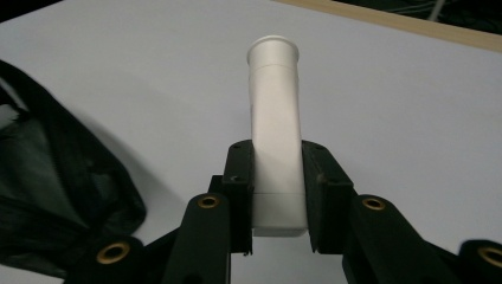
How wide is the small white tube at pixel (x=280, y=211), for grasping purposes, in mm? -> around 19 mm
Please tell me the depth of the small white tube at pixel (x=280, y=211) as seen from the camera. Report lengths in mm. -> around 88 mm
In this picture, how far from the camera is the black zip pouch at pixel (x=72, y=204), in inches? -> around 5.4 in
